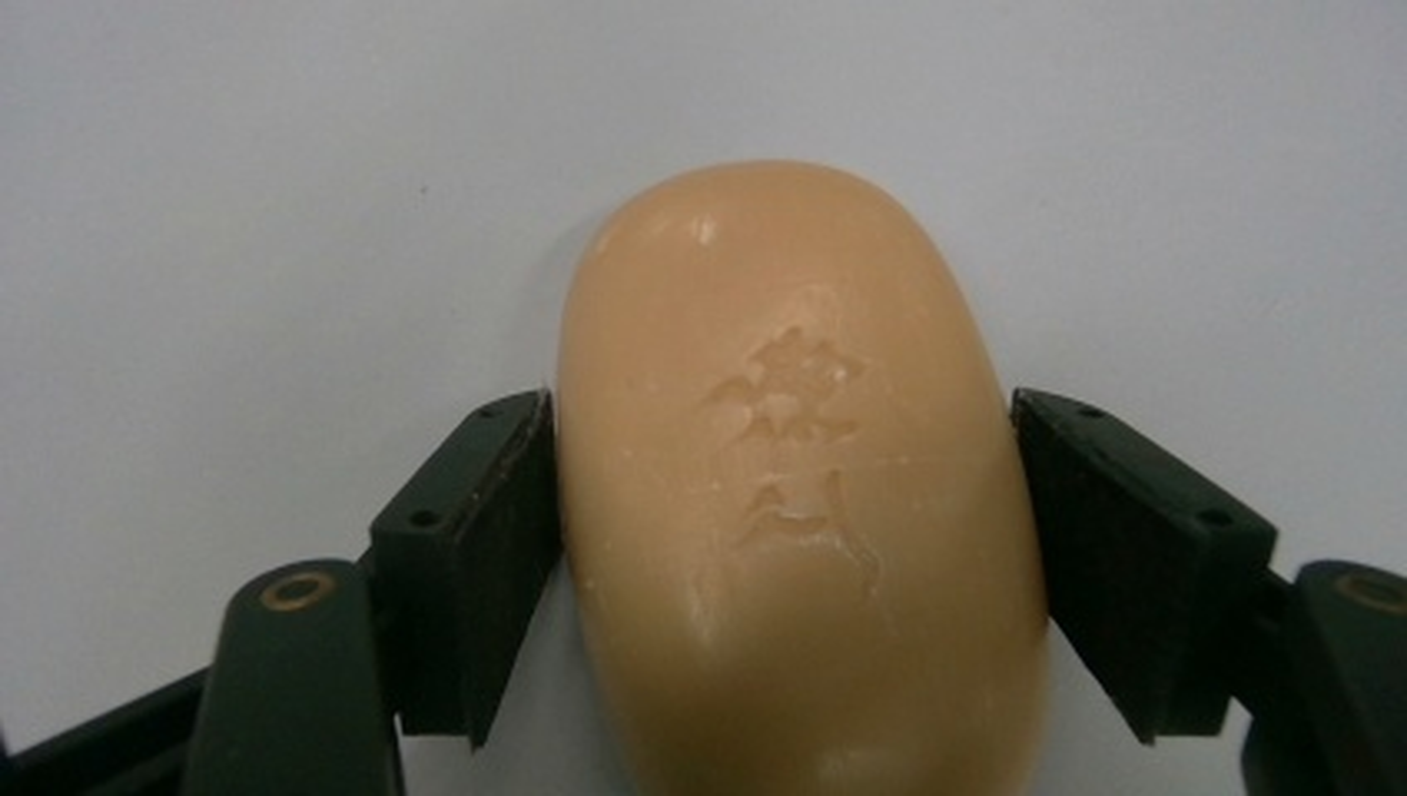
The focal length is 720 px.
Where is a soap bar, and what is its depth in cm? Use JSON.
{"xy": [804, 555], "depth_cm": 7.1}
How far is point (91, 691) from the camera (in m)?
0.098
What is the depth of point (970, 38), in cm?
12.9
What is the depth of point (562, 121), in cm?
12.4
